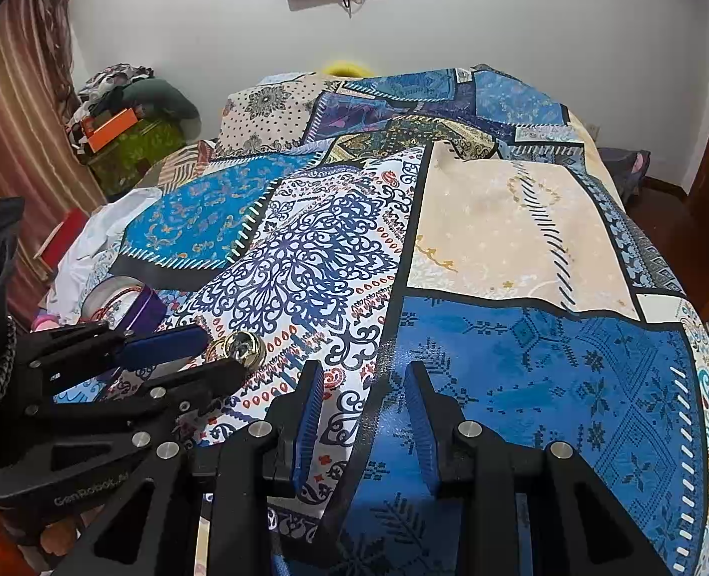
Q1. How much is the distance from the patchwork bedspread @ (520, 224) to the bed @ (495, 224)? Answer in a sentence.
A1. I'd say 20 mm.

Q2. i need the depth for the surface at (511, 338)
Answer in a sentence.
A2. The depth is 135 mm.

Q3. Would the bed @ (495, 224) be farther from the viewpoint than the surface at (226, 141)? Yes or no?
A3. No

